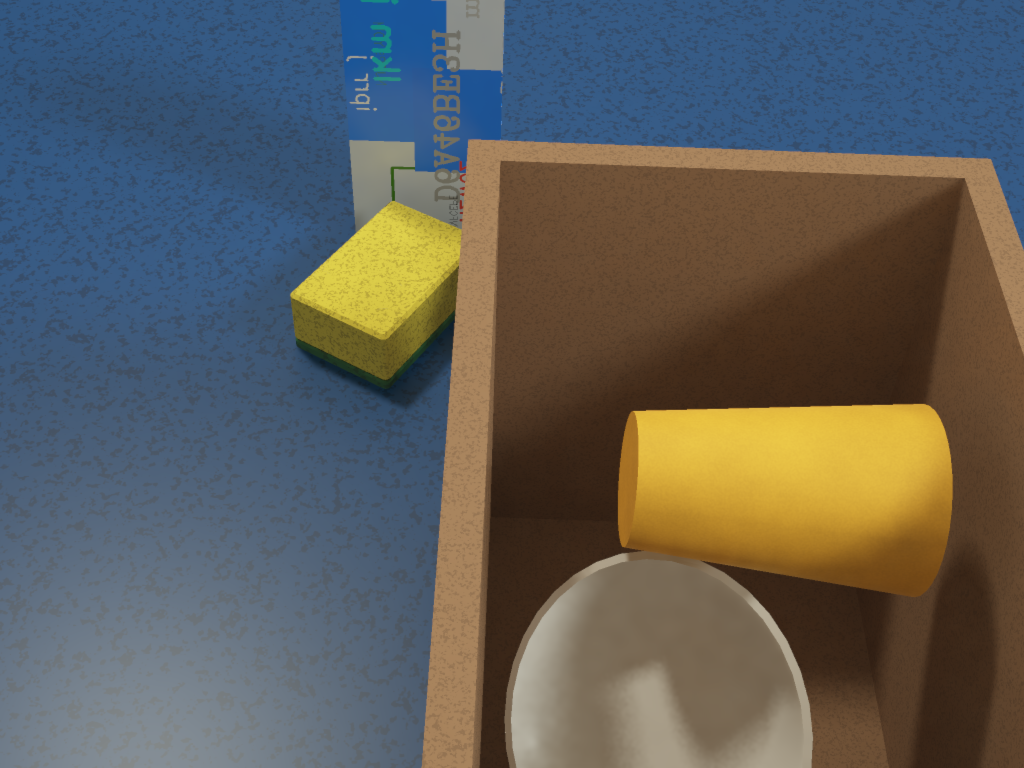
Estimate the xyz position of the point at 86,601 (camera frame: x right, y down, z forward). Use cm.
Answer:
(-19.7, 10.1, 63.1)

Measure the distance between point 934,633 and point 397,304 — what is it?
325 millimetres

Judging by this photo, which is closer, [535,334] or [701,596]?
[701,596]

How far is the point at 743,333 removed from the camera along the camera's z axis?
0.57m

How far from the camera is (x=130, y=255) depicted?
797 mm

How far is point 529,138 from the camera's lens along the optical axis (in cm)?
88.7

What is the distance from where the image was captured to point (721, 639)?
0.49 metres

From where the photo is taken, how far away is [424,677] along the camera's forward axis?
0.61 m

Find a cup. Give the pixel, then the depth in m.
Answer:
(793, 491), 0.445 m

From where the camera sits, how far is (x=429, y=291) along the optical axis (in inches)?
28.58

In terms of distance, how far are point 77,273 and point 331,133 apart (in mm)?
194

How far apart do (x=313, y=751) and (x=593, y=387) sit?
198mm

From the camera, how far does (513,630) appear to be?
624mm

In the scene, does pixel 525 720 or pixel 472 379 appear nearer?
pixel 472 379

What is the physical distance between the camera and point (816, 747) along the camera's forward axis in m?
0.59

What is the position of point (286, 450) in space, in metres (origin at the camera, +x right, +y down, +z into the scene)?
(-0.116, 0.034, 0.698)

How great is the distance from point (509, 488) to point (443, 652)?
29.0 cm

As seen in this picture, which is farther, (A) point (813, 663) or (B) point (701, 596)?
(A) point (813, 663)
